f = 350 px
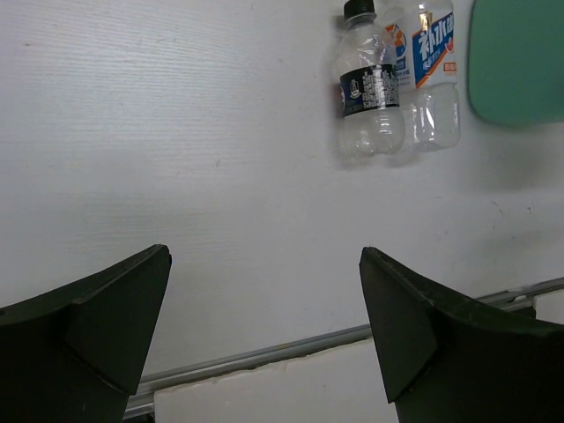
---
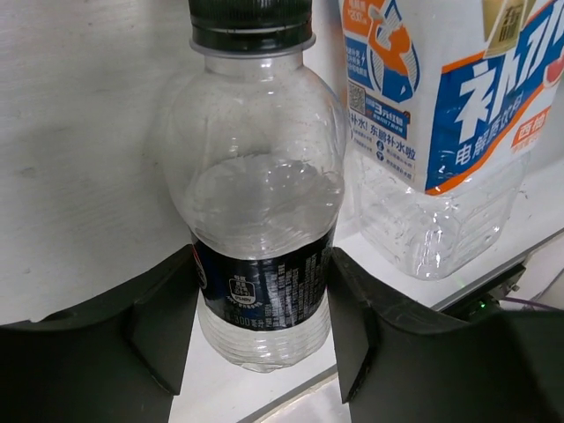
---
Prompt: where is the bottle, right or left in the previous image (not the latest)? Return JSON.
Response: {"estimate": "right"}

